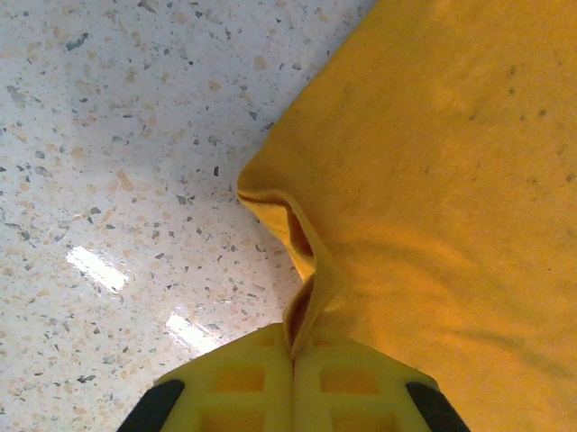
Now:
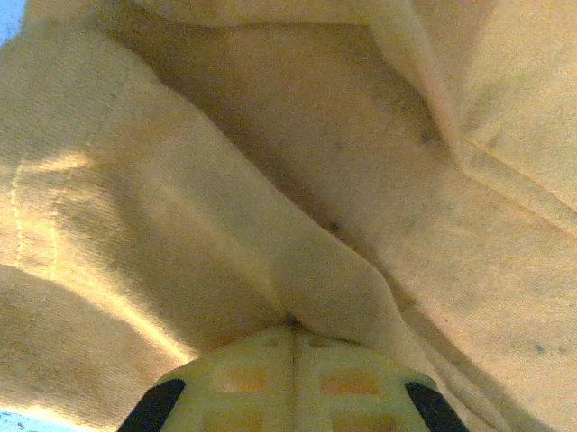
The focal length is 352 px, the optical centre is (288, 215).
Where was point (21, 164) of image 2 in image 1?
out of view
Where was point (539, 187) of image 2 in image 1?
out of view
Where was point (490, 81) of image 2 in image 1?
out of view
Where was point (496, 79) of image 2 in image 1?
out of view
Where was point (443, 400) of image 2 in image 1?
on the gripper
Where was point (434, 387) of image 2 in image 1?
on the gripper
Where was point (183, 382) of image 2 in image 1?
on the gripper
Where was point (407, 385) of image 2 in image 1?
on the gripper
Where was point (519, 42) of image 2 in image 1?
out of view
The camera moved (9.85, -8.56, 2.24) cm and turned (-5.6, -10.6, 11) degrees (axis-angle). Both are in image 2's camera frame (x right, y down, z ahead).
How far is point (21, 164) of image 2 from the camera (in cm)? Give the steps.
In image 1: out of view, so can't triangulate
Estimated depth ≈ 7.5 cm
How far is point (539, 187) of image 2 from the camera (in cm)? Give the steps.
In image 1: out of view, so can't triangulate
Estimated depth ≈ 8.4 cm
